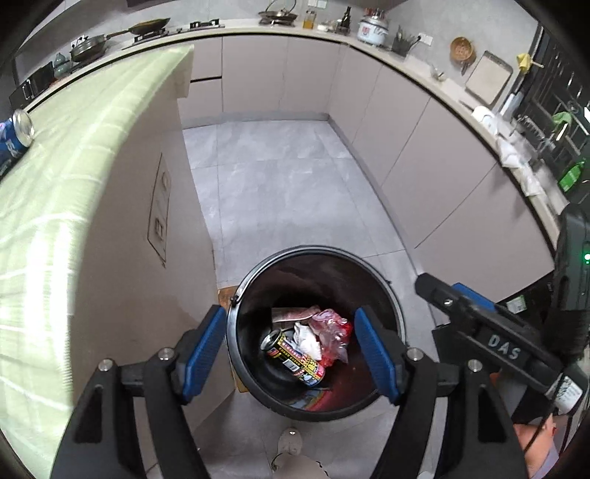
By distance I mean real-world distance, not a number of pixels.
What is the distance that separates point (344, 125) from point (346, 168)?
393mm

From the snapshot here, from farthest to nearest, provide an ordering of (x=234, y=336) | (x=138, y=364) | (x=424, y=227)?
(x=424, y=227) → (x=234, y=336) → (x=138, y=364)

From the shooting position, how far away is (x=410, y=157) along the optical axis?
0.956 m

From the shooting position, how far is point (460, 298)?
0.111m

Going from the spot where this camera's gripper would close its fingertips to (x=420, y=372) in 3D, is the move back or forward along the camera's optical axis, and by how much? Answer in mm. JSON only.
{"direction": "back", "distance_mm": 68}

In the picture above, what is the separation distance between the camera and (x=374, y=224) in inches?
49.11

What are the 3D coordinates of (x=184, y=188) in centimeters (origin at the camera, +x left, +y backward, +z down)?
(26.4, -52.0, -16.2)

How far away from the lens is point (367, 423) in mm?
740

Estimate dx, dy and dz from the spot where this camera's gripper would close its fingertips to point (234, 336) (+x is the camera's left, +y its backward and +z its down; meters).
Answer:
(0.069, -0.146, 0.078)

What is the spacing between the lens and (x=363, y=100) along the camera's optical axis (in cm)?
116.4

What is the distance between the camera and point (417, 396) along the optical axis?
0.052 metres

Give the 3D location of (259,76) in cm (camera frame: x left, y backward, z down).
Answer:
(19.5, -125.4, -126.3)

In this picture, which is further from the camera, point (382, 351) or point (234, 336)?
point (234, 336)

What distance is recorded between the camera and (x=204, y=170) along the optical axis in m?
1.304

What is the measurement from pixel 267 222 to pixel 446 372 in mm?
1135

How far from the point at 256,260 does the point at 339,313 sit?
0.681 meters

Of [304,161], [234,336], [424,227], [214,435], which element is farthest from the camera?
[304,161]

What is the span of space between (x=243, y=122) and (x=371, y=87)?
1.040 m

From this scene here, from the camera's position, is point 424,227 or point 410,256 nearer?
point 424,227

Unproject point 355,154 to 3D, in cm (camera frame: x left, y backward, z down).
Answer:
(-49.8, -146.9, -70.5)

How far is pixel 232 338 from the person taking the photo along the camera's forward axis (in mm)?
276

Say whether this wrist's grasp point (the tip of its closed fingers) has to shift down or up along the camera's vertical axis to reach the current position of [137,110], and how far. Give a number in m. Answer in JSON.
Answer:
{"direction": "up", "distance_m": 0.181}

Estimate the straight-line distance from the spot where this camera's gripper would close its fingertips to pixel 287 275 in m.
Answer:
0.237

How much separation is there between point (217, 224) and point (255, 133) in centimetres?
86.0

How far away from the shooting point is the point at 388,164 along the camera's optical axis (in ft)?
3.779

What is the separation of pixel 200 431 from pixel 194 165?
1.486 metres

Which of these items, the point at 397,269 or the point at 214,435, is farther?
the point at 397,269
